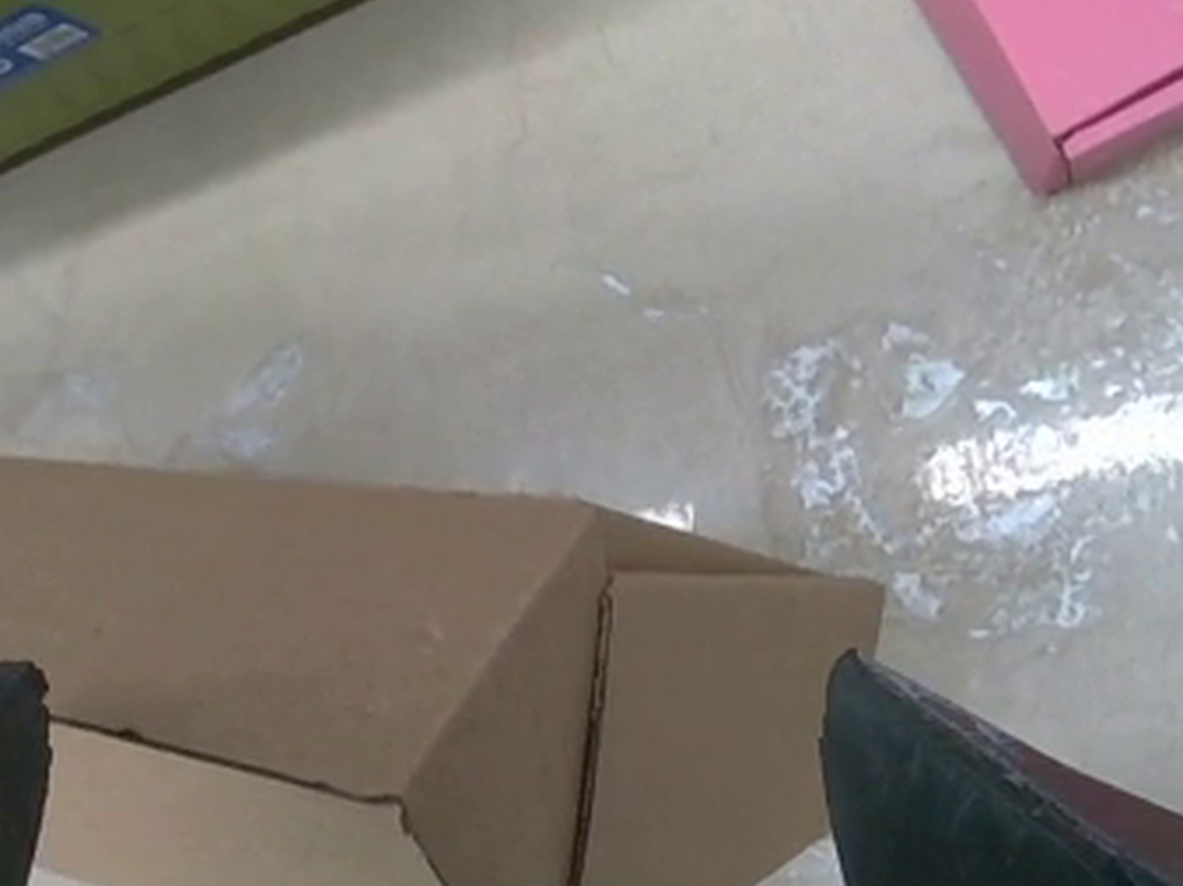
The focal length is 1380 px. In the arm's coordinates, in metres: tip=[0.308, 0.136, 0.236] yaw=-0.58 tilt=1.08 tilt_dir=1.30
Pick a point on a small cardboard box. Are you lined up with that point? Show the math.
Small cardboard box: pixel (470, 747)
Going straight down, the gripper lands at: (463, 691)
Offset right in the image ~ 0.002 m
Offset up in the image ~ -0.006 m
Image right, in the arm's axes = (cos(yaw), sin(yaw)) = (cos(-0.58), sin(-0.58)) = (0.836, -0.548)
Image up, in the arm's axes = (-sin(yaw), cos(yaw)) = (0.548, 0.836)
Move = offset right * image right + offset up * image up = 0.002 * (0.836, -0.548) + (-0.006) * (0.548, 0.836) = (-0.002, -0.006) m
Target = tip + move = (0.308, 0.136) + (-0.002, -0.006) = (0.306, 0.130) m
Length of the move = sqrt((-0.002)**2 + (-0.006)**2) = 0.006 m
Lined up (within 0.02 m)? 0.006 < 0.02, so yes
